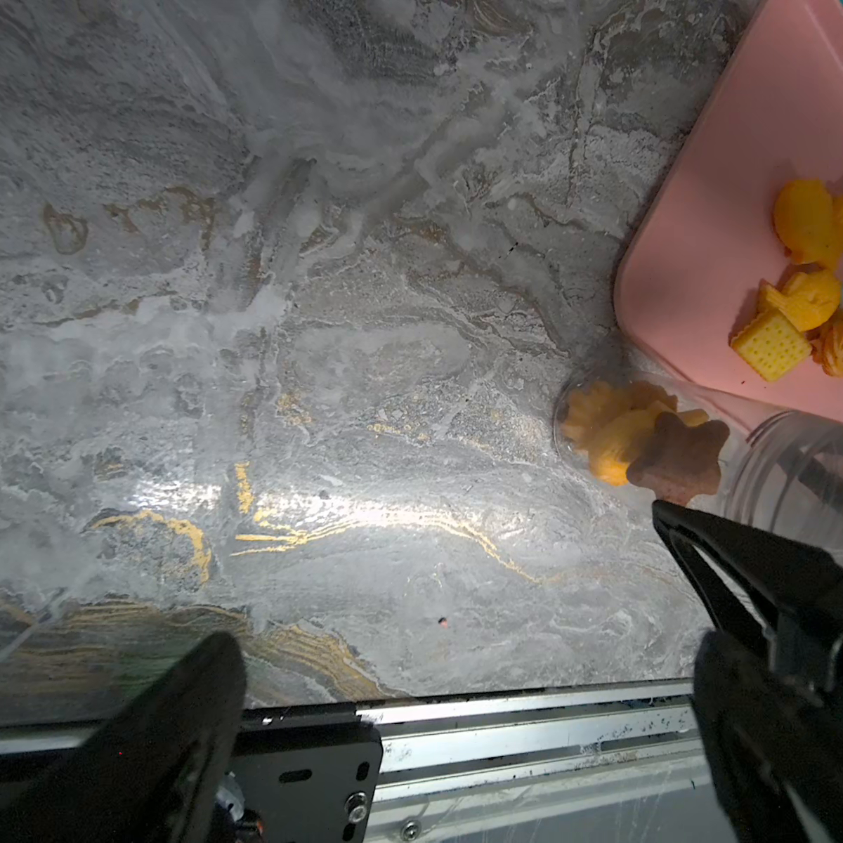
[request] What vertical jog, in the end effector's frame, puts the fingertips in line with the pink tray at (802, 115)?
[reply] Up 10.3 cm.
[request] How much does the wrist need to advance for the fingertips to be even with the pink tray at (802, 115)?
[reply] 27.0 cm.
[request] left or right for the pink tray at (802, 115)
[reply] Right.
